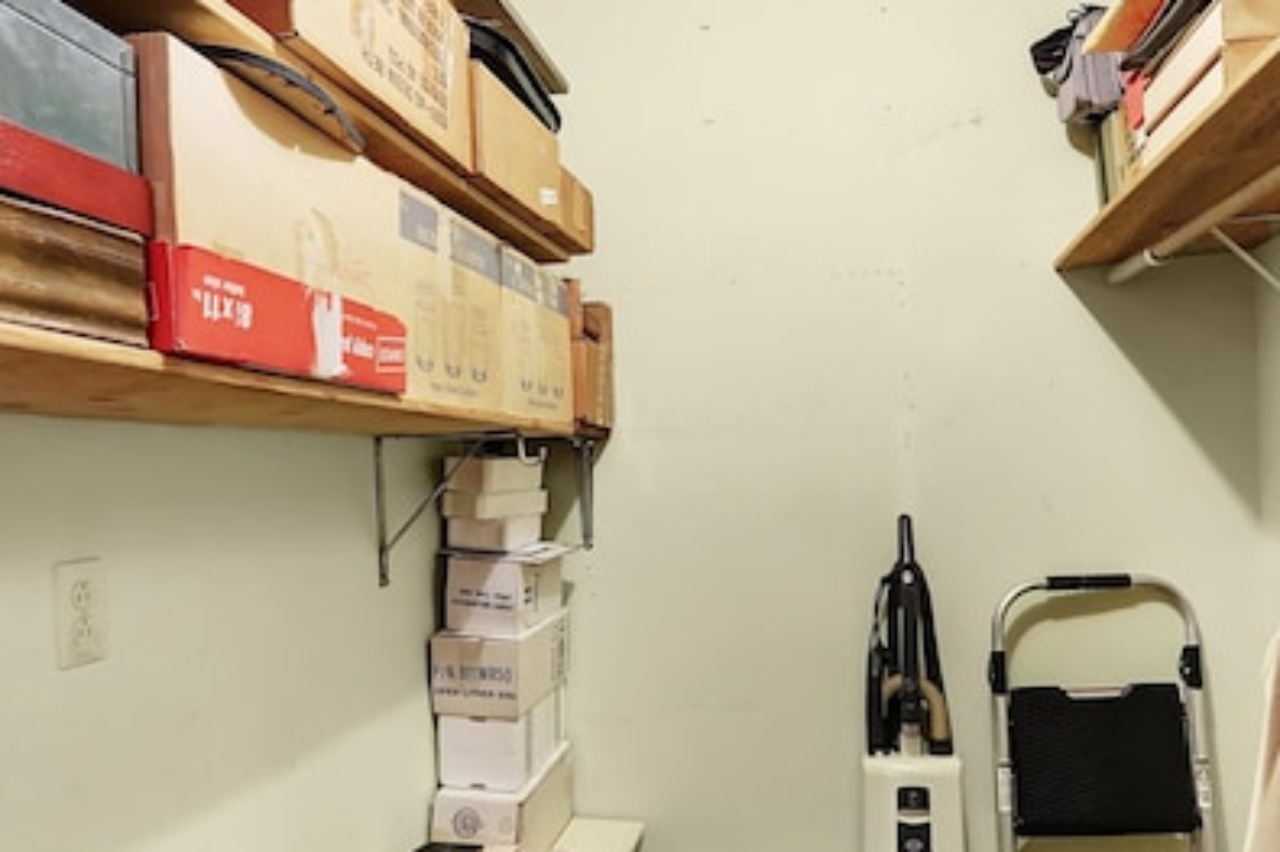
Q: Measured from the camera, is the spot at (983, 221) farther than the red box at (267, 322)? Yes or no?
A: Yes.
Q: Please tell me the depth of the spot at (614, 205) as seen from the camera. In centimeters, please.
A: Around 246.8 cm.
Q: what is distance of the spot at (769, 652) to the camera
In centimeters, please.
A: Around 241.9 cm.
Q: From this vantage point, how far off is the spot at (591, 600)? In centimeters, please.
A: Around 248.1 cm.
